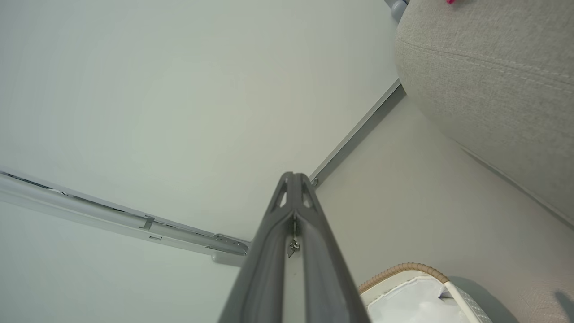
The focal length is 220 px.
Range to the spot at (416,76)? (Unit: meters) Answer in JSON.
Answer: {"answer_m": 0.303}
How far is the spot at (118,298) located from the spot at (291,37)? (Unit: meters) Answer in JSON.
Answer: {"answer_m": 0.799}
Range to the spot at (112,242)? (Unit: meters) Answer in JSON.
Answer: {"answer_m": 0.627}
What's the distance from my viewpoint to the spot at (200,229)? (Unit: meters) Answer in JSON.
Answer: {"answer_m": 0.880}
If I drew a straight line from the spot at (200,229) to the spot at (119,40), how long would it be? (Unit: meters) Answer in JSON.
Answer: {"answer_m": 0.677}
